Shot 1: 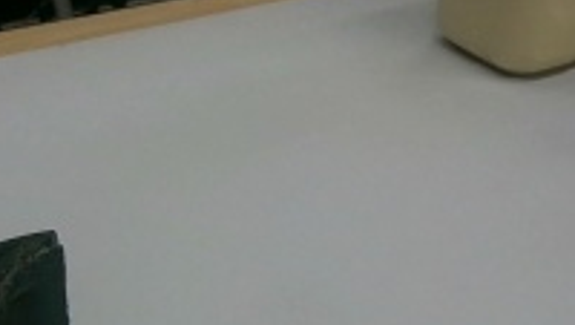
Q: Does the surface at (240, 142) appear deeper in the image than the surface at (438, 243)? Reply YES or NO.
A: YES.
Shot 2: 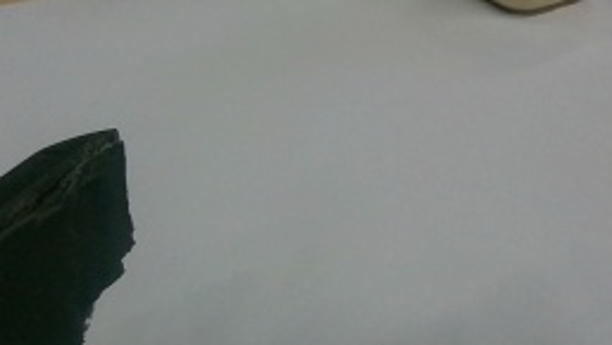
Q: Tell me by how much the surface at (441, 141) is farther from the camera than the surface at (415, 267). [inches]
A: 2.0
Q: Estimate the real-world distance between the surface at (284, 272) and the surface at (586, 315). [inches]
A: 4.1
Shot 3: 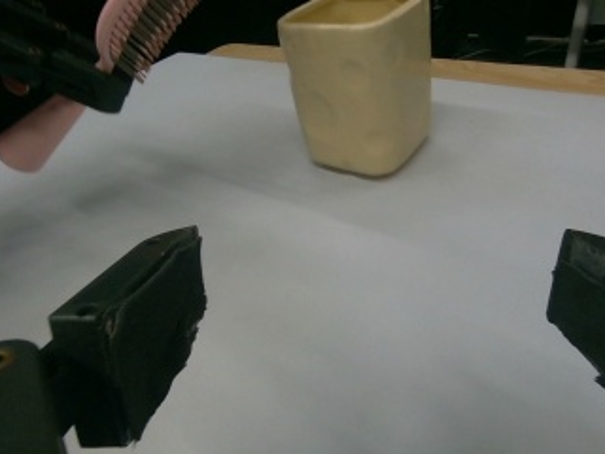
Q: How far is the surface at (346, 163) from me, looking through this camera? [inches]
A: 12.0
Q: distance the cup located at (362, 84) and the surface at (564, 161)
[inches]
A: 6.1
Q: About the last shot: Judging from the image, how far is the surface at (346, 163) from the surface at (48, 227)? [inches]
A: 9.8
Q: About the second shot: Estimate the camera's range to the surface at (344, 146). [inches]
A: 9.5
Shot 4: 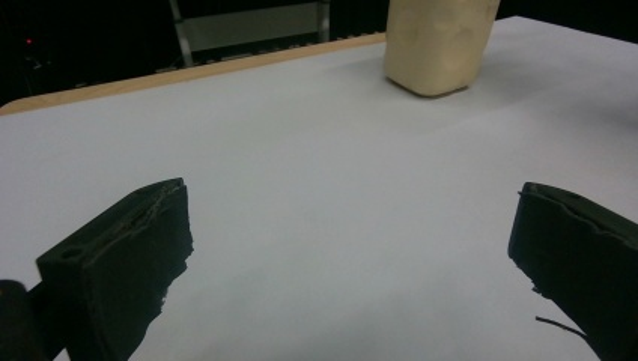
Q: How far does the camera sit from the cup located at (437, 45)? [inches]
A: 11.9
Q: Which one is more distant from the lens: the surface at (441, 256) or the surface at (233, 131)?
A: surface at (233, 131)
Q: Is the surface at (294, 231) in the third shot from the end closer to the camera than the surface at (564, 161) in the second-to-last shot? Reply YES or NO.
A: YES.
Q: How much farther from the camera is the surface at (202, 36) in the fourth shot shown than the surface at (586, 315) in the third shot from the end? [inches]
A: 55.3
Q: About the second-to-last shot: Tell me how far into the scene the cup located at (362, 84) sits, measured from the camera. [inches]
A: 9.9
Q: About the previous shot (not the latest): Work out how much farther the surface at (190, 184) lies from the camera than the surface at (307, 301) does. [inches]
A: 4.8
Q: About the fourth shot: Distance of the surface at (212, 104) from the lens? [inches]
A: 13.1
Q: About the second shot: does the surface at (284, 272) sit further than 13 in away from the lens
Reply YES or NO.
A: NO.
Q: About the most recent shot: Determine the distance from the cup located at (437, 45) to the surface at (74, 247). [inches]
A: 12.6
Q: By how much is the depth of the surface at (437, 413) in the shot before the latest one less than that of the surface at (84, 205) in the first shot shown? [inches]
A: 3.4
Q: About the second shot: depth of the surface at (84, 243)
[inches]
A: 3.0
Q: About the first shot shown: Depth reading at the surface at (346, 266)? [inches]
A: 8.7
